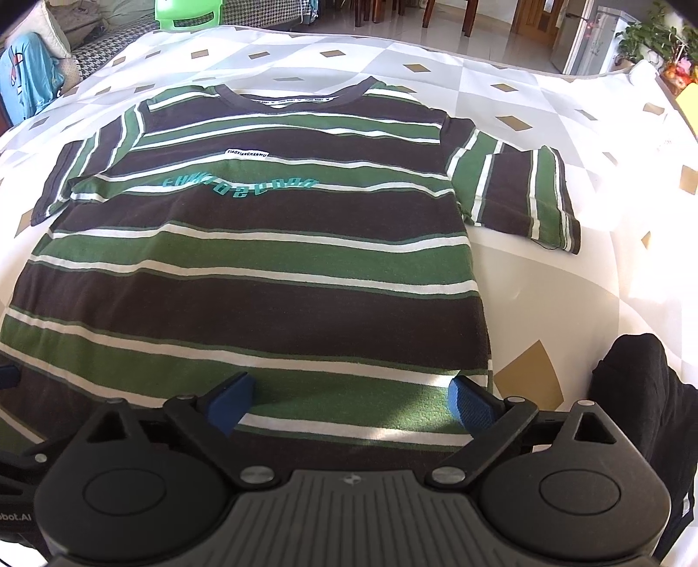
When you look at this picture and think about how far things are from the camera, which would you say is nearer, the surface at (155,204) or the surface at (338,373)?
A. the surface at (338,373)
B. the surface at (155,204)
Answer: A
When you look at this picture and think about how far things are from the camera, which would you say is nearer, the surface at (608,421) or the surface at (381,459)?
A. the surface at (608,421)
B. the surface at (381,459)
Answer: A
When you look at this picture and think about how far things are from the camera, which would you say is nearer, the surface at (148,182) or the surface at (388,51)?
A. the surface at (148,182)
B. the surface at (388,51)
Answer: A
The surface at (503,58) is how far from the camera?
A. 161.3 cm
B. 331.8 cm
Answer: A
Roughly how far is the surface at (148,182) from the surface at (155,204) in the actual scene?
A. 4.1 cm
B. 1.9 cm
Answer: A
